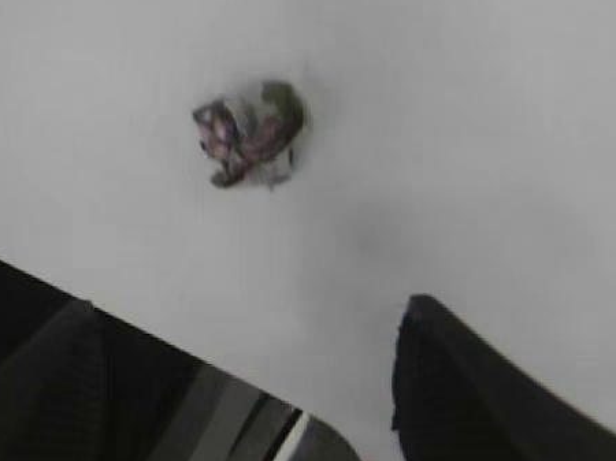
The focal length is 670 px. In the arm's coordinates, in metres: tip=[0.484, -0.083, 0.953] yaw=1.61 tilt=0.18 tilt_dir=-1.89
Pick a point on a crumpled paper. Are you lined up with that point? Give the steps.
Crumpled paper: at (251, 136)
Spot straight below the gripper: (300, 102)
Offset right in the image ≈ -0.017 m
Offset up in the image ≈ -0.010 m
Image right, in the arm's axes = (cos(yaw), sin(yaw)) = (cos(1.61), sin(1.61)) = (-0.039, 0.999)
Image up, in the arm's axes = (-sin(yaw), cos(yaw)) = (-0.999, -0.039)
Move = offset right × image right + offset up × image up = -0.017 × (-0.039, 0.999) + (-0.010) × (-0.999, -0.039) = (0.011, -0.017) m
Goal = tip + move = (0.484, -0.083) + (0.011, -0.017) = (0.495, -0.100) m
Length of the move = √(0.011² + (-0.017)²) = 0.02025 m
Lined up (within 0.02 m)? 0.02025 ≥ 0.02, so no
